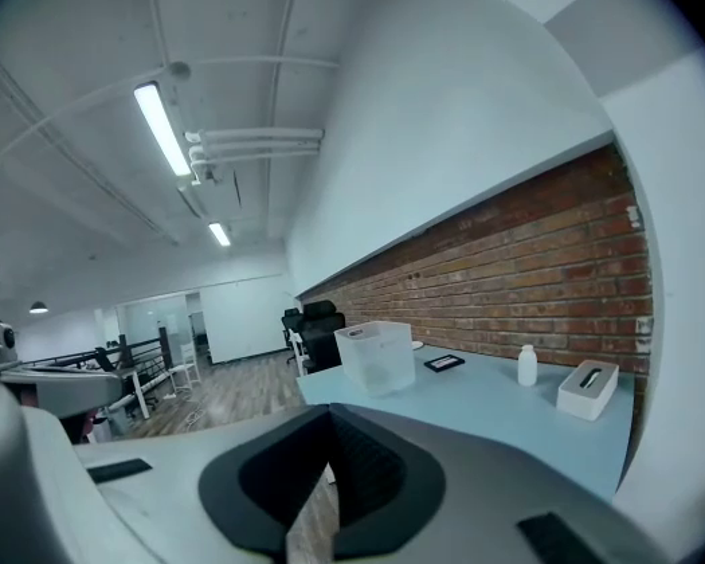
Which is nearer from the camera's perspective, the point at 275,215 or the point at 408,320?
the point at 408,320

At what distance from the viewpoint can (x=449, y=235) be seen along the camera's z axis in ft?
3.17

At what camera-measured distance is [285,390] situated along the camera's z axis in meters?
2.45

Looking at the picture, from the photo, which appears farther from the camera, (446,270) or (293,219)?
(293,219)

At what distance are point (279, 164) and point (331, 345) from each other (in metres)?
2.40

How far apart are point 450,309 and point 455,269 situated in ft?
0.70

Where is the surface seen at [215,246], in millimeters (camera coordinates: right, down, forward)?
(-3433, -964, 4410)

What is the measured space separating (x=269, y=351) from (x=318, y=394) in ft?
14.07

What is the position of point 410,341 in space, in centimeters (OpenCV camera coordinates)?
(22.2, 22.4, 73.5)

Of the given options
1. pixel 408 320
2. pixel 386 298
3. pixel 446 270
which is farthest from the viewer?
pixel 386 298

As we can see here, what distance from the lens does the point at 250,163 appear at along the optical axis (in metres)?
2.26

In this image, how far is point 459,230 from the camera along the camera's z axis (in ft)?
2.96

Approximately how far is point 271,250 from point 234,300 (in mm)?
1589

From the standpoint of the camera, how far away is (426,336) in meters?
1.19

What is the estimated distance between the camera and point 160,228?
9.756 ft

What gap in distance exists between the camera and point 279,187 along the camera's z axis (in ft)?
9.63

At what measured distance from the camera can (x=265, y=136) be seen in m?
1.57

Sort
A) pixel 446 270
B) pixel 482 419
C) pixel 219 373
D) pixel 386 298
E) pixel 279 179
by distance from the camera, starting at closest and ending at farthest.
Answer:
pixel 482 419, pixel 446 270, pixel 386 298, pixel 279 179, pixel 219 373

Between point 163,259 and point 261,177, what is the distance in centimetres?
362.7

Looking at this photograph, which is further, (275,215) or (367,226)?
(275,215)

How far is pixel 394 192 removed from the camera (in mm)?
1081

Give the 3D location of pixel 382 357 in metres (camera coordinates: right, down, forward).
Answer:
(0.110, 0.272, 0.695)

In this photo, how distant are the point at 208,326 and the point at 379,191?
16.019 ft
